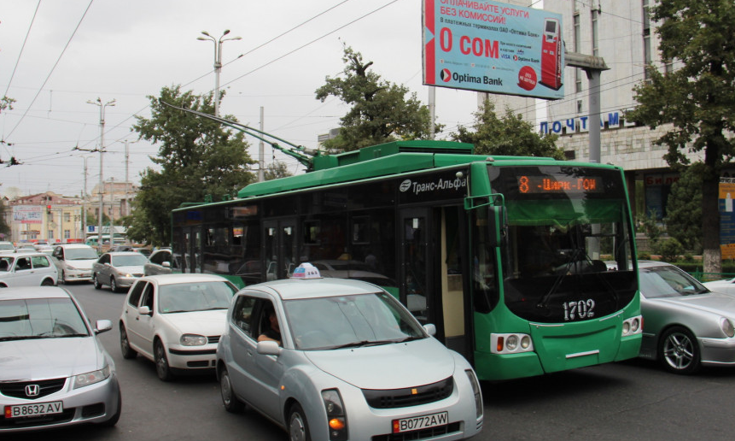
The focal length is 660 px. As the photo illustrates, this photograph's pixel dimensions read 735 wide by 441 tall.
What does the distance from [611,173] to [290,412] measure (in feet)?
17.7

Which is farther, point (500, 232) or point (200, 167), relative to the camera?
point (200, 167)

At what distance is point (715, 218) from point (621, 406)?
1522 cm

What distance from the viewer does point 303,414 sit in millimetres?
5562

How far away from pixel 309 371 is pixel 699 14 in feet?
59.1

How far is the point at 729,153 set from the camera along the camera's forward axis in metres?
18.9

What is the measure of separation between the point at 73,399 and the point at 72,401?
0.06 ft

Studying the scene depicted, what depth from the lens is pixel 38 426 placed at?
6.07 m

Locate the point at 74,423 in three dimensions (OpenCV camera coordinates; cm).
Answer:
(-280, 194, 625)

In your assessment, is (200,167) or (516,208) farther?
(200,167)

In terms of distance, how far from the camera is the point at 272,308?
22.0 feet

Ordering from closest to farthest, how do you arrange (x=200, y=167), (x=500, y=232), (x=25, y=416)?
(x=25, y=416)
(x=500, y=232)
(x=200, y=167)

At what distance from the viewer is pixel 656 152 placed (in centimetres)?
3528

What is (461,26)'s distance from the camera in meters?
15.3

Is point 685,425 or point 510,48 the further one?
point 510,48

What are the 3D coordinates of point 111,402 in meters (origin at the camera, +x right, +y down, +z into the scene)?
(-2.57, 1.83, 6.55)

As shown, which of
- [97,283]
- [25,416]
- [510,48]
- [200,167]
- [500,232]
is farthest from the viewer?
[200,167]

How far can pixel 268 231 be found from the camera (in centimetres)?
1331

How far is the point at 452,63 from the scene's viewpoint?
1520 centimetres

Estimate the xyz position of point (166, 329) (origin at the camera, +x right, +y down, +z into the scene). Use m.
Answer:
(-2.88, 1.56, 9.36)

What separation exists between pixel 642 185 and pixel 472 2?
26849mm

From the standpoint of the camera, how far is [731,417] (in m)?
6.95

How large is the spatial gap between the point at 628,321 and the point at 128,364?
7737mm
